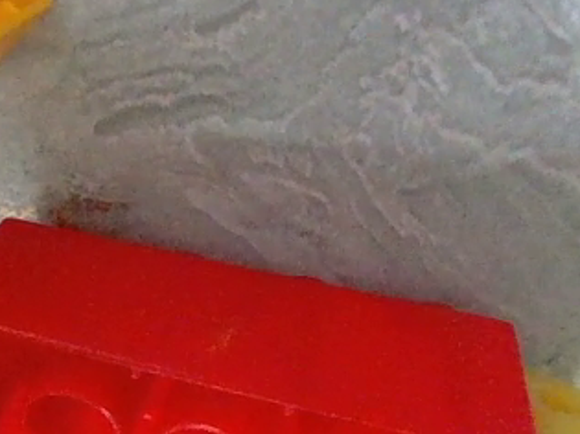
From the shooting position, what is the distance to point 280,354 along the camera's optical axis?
7.9 cm

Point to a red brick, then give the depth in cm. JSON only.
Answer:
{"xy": [223, 344], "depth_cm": 7.8}

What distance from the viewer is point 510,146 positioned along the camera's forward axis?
0.082m

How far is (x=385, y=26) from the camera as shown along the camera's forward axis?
7.6 cm

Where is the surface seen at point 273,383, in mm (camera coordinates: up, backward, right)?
(-17, -75, -2)

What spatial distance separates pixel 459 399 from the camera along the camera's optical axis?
0.257 ft

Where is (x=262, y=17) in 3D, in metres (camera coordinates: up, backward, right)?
(0.022, -0.077, -0.003)

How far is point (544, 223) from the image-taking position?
8.7 centimetres

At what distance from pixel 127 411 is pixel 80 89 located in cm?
3.8

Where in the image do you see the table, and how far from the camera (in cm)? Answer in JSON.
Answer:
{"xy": [389, 34], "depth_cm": 7.7}

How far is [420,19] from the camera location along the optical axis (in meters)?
0.076

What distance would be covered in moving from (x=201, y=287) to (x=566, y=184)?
0.043 meters

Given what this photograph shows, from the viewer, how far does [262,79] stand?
0.266 feet

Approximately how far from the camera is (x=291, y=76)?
0.264 feet

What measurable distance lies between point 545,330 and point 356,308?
0.082ft
